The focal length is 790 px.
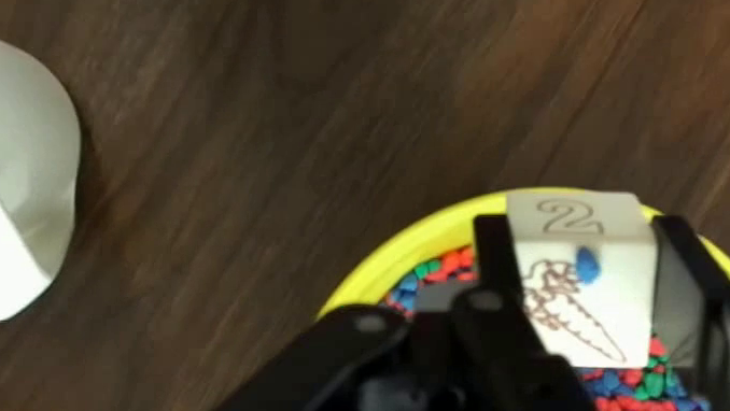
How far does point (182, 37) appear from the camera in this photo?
1.054 feet

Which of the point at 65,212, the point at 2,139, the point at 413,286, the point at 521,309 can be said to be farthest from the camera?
the point at 65,212

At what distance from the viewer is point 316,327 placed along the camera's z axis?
0.399ft

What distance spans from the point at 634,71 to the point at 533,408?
255 mm

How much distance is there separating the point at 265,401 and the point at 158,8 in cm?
25.1

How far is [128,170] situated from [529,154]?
0.16 m

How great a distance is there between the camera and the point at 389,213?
1.042 feet

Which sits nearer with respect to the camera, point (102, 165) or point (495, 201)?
point (495, 201)

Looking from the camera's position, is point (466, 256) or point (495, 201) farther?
point (466, 256)

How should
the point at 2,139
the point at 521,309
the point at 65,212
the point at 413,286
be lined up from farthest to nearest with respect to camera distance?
the point at 65,212
the point at 413,286
the point at 2,139
the point at 521,309

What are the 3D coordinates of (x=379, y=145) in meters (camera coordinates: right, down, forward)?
(0.006, -0.024, 0.318)

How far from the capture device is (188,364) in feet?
1.04

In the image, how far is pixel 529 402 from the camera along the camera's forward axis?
9.4cm

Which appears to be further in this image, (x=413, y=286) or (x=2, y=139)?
(x=413, y=286)

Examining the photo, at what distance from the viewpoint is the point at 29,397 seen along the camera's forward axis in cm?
31.8

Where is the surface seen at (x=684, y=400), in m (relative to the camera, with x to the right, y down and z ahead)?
(0.106, 0.065, 0.255)

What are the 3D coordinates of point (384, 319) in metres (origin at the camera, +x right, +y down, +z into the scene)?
(0.003, 0.017, 0.121)

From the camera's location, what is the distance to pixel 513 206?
0.562 feet

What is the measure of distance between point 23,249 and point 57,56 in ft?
0.37

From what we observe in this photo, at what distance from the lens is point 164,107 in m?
0.32

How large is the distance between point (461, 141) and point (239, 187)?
9.0 cm

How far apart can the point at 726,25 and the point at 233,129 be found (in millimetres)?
207

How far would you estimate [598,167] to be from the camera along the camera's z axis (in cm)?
31.6
